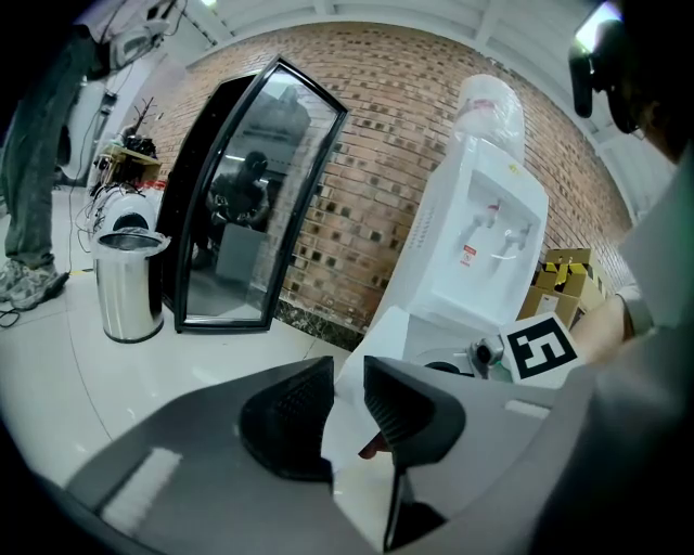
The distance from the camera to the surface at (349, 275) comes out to 74.8 centimeters.
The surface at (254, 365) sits 47.3 centimeters from the camera.
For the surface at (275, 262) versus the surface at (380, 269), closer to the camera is the surface at (275, 262).
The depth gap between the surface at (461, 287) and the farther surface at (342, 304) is 44.4 centimeters.
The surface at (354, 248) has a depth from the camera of 73.1 centimeters.
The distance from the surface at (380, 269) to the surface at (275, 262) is 44.2 centimeters.
